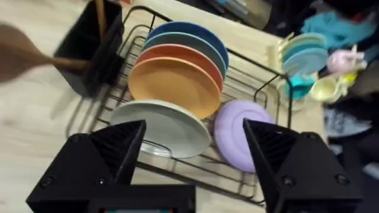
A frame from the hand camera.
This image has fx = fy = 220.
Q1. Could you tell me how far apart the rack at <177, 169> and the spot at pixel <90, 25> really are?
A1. roughly 328 millimetres

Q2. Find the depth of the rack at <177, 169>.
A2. It's roughly 457 millimetres from the lens.

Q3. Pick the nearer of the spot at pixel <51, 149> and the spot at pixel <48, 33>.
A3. The spot at pixel <51, 149> is in front.

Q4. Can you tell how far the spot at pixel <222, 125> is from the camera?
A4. 486 millimetres.

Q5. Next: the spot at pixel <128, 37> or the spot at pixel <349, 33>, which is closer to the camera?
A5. The nearer one is the spot at pixel <128, 37>.

